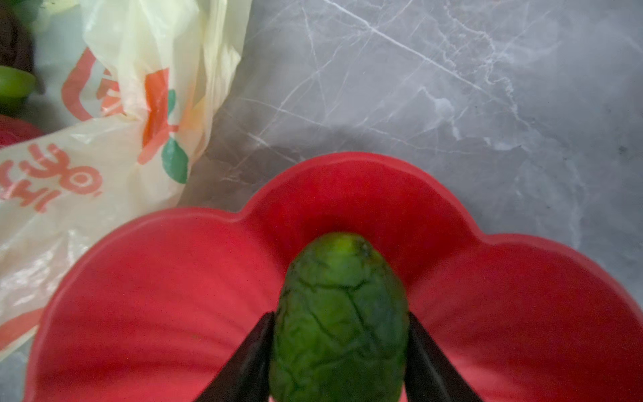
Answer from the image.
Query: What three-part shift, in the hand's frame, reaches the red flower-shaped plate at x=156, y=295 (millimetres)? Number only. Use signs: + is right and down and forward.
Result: [-73, -10, 5]
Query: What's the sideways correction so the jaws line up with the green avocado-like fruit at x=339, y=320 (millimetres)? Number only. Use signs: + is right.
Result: 2
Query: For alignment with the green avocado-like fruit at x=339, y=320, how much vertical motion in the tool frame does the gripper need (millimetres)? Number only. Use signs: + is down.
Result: -25
